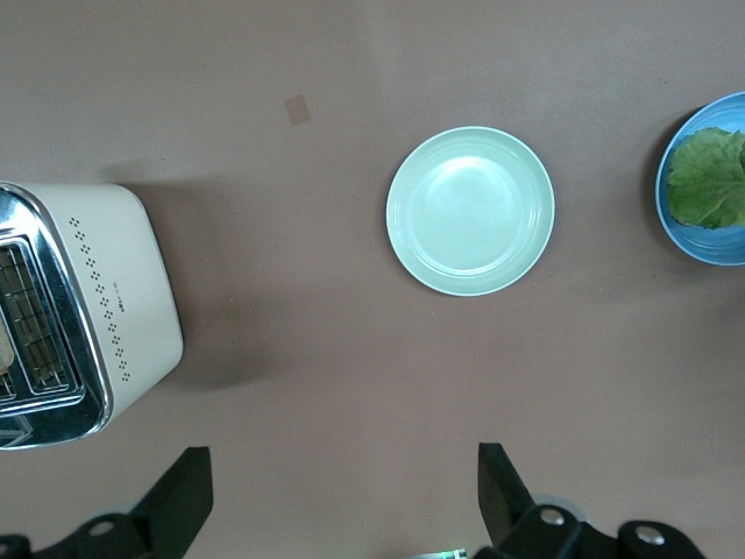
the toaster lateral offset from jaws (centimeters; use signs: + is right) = -25.3
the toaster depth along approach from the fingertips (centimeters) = 24.9
